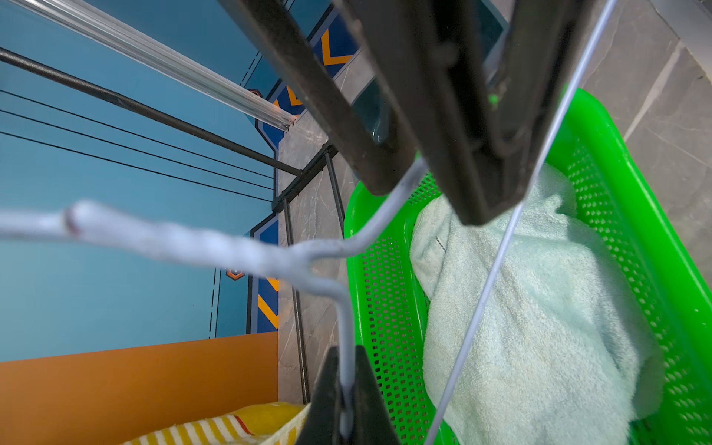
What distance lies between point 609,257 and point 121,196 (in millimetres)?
715

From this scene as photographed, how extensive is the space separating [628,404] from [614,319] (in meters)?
0.051

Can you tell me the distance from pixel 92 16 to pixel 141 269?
1.640 feet

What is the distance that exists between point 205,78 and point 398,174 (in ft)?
2.515

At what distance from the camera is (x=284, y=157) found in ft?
2.466

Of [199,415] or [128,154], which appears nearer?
[199,415]

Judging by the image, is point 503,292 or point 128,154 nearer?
point 503,292

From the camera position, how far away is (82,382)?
1.242ft

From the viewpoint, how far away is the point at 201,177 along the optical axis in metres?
0.605

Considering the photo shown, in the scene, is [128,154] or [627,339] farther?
[128,154]

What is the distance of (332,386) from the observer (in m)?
0.072

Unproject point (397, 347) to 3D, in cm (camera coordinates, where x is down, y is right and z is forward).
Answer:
(15.2, 6.2, 31.4)

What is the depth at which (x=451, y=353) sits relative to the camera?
0.278m

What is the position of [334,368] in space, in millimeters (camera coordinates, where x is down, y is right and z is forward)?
(44, -5, 78)

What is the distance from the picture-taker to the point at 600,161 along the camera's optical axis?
170 mm

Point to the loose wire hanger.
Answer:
[231, 249]

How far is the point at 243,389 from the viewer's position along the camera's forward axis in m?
0.521

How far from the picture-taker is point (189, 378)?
467 millimetres
